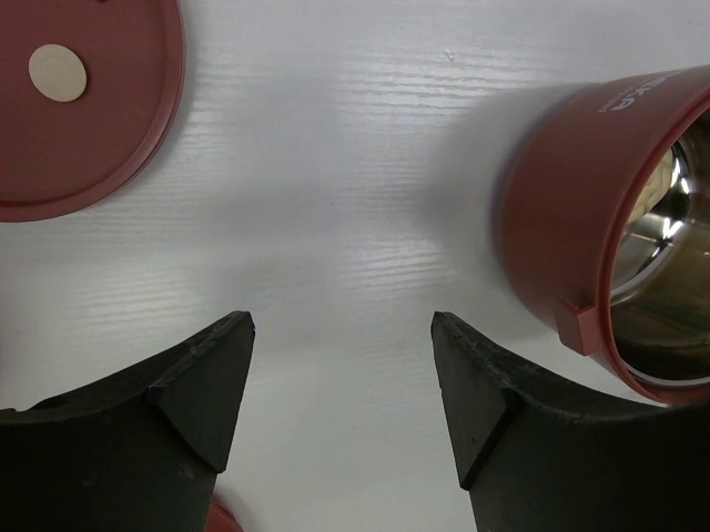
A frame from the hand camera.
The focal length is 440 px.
Prompt: Ignoring left-right and up-down, how far ahead of the fingers along the tool axis is the dark-red round lid at <70, 154>? [centimeters] Number only.
Response: 7.2

Prompt: Sideways distance, fingertips to the dark-red round lid at <70, 154>? [centimeters]
Response: 11.6 left

